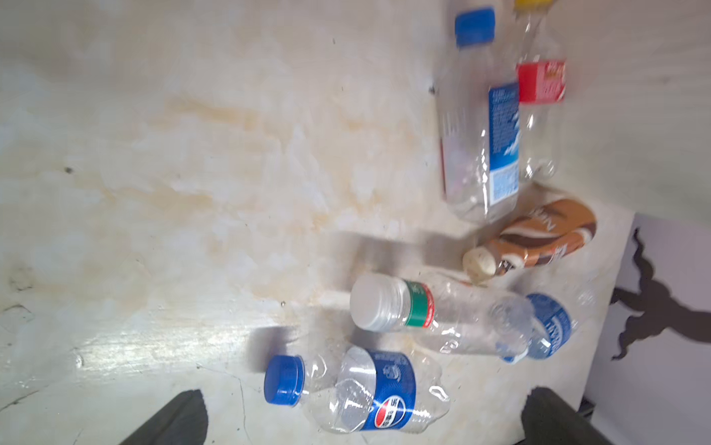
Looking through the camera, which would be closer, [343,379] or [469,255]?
[343,379]

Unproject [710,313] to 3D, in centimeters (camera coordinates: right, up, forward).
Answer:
(62.0, -14.9, 57.6)

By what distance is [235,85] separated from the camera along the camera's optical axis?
206mm

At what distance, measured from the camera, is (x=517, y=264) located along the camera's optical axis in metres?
0.353

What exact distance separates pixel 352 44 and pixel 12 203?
21.1 cm

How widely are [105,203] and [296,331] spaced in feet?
0.492

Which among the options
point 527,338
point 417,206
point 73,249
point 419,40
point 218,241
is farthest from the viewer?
point 527,338

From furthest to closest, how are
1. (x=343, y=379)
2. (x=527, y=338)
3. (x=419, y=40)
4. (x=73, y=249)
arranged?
(x=527, y=338) → (x=419, y=40) → (x=343, y=379) → (x=73, y=249)

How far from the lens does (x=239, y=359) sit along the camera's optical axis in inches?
9.68

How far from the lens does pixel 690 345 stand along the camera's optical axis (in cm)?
59.3

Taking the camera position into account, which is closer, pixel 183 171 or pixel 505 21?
pixel 183 171

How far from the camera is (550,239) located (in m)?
0.354

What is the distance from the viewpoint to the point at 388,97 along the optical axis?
0.268 metres

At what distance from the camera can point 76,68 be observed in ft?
0.545

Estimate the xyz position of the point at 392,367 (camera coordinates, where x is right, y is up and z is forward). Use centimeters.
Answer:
(3.0, -10.8, 27.0)

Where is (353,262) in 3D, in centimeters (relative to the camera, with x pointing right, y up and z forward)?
(-0.1, -3.1, 28.3)

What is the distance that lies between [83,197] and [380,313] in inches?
7.45

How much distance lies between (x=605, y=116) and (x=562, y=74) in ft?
0.171

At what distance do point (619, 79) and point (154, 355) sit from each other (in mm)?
400

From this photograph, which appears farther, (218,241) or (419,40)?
(419,40)

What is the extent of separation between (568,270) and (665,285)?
0.963ft

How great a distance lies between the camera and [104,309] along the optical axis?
0.637ft

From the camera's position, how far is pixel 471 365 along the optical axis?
416mm
